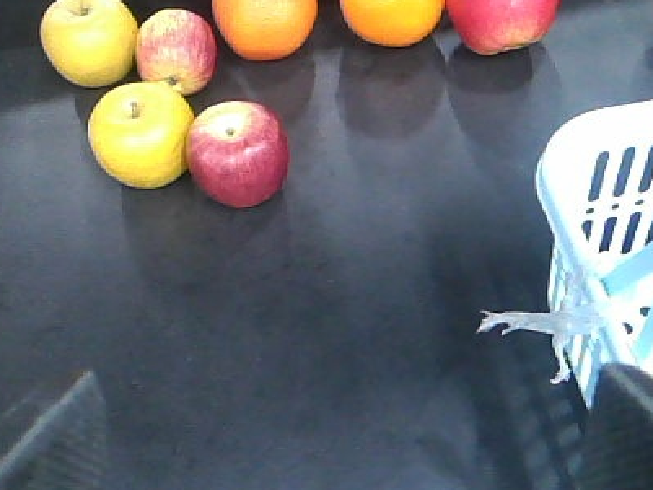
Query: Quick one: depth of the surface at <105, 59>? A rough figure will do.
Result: 69 centimetres
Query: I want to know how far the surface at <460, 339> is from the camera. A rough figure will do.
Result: 55 centimetres
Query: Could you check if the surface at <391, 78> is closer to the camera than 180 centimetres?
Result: Yep
